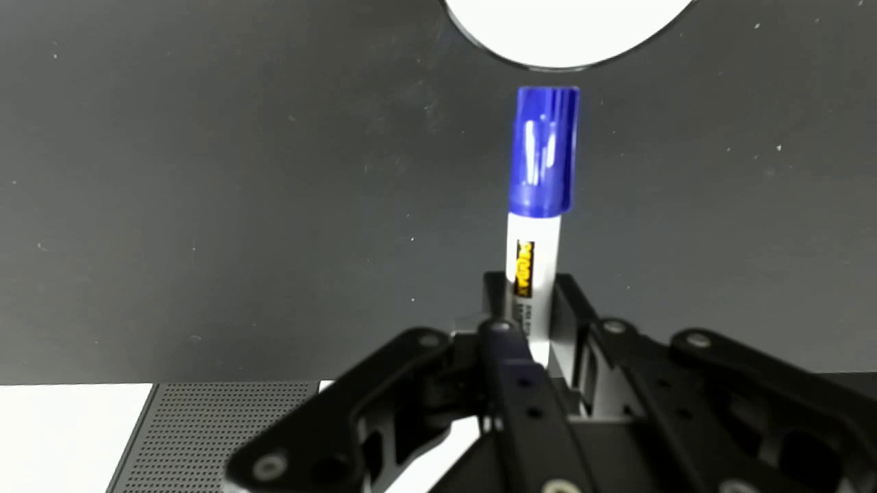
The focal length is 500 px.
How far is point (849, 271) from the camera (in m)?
0.389
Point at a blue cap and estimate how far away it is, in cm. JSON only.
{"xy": [546, 117], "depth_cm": 14.0}
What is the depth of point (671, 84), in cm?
27.9
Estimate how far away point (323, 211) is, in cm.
34.7
